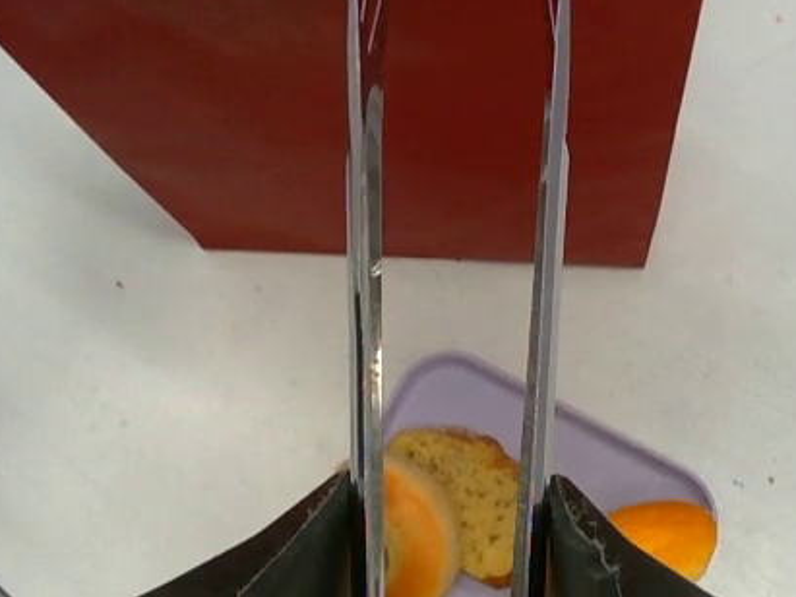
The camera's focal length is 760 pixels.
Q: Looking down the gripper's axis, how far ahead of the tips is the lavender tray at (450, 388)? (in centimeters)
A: 24.8
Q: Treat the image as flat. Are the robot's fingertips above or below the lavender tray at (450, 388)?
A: below
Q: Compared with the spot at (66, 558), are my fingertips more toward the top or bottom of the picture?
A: top
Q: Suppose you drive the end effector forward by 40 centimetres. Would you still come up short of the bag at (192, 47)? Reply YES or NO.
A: NO
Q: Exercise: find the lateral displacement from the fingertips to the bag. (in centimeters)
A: left 12.5
